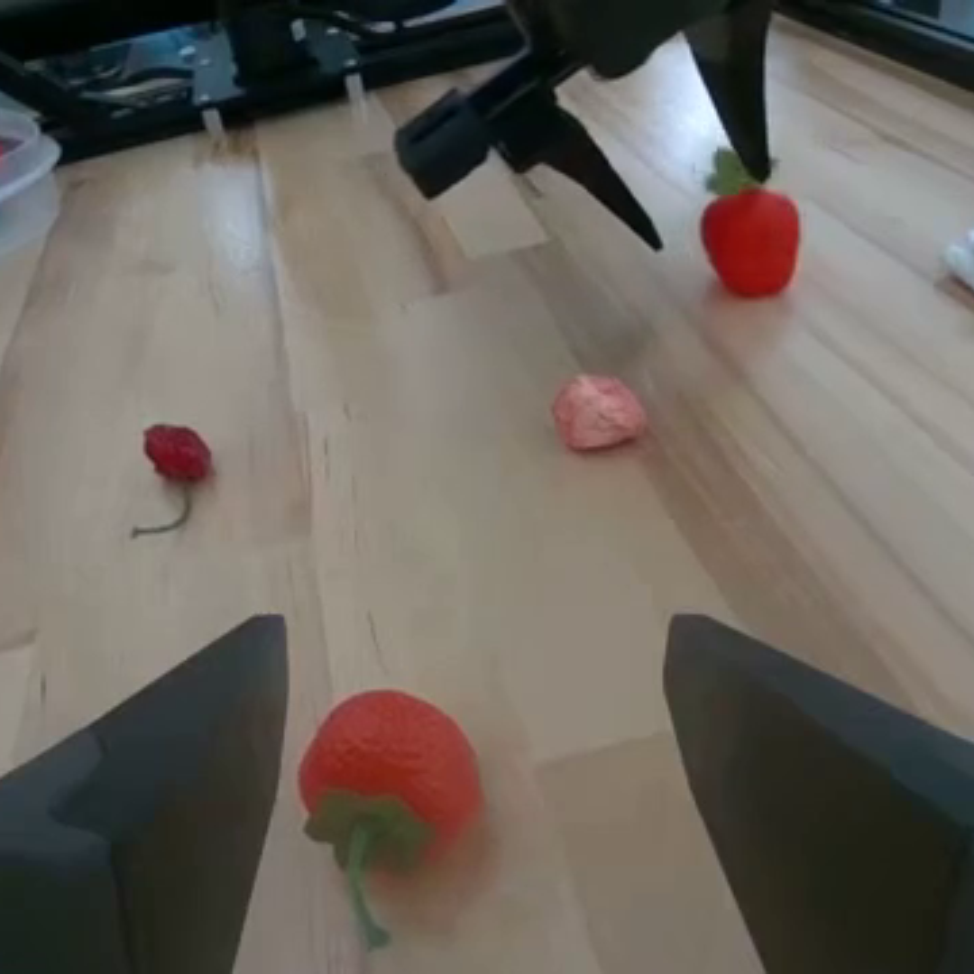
the red toy strawberry located at <753, 215> z distance from camera: 33.5 cm.
the red toy strawberry located at <753, 215> grasp width: 3.5 cm.
